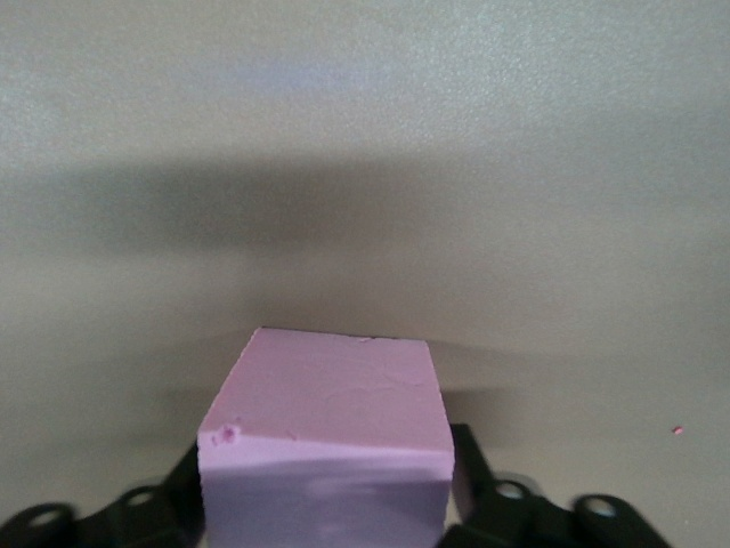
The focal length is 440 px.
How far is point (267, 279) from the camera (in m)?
0.151
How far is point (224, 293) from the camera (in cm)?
15.3
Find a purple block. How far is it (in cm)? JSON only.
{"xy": [325, 448], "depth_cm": 10.1}
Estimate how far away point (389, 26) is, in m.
0.126
